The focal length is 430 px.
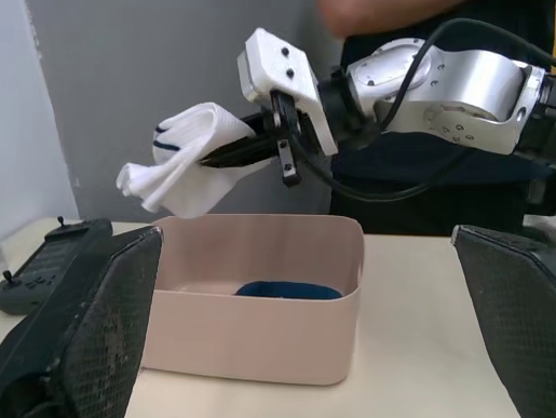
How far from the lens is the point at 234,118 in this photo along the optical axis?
31.5cm

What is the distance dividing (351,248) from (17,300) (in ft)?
1.248

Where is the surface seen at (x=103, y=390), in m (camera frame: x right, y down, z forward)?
(-0.027, 0.028, 0.067)

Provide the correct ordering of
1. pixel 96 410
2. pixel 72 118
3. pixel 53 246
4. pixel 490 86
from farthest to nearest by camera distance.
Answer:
pixel 72 118 > pixel 53 246 > pixel 490 86 > pixel 96 410

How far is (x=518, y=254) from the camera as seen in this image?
0.078m

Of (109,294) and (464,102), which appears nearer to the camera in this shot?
(109,294)

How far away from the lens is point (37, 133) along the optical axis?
0.765 meters

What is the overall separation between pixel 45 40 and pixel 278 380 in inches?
28.03

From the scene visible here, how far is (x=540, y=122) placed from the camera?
0.939ft

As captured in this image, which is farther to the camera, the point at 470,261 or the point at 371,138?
the point at 371,138

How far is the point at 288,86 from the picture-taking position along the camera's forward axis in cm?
28.1

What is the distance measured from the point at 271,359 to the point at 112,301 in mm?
307

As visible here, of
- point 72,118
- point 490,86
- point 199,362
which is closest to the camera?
point 490,86

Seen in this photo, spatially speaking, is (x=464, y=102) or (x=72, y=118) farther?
(x=72, y=118)

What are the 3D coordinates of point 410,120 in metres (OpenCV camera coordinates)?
(0.100, -0.067, 0.321)

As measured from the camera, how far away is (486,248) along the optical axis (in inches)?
3.48

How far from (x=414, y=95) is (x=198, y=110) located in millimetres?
157

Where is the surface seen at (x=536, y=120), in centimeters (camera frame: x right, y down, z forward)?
(17.3, -6.0, 28.6)

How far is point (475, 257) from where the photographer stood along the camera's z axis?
3.68 inches

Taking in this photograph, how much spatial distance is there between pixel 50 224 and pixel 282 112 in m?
0.630

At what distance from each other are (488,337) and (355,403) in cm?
29.2

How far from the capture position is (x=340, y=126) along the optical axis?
1.049ft

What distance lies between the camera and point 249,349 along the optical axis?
0.355m
